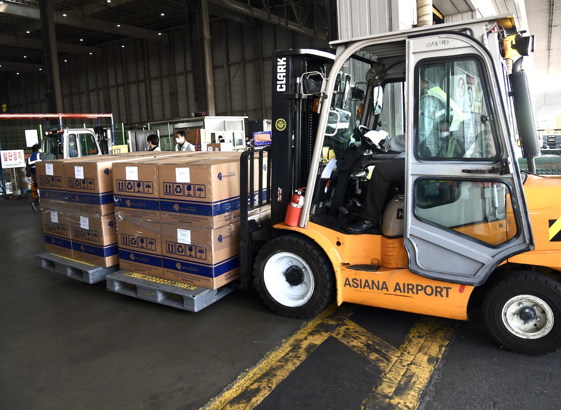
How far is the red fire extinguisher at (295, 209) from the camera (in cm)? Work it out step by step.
Edge pixels: (300, 187), (292, 226)
Actual span ≈ 33.6 cm
Span in pixels = √((300 − 292)² + (226 − 187)²) = 40 px
Focal length ≈ 430 px
Distance = focal length × actual span / span in pixels = 430 × 33.6 / 40 = 361.2 cm
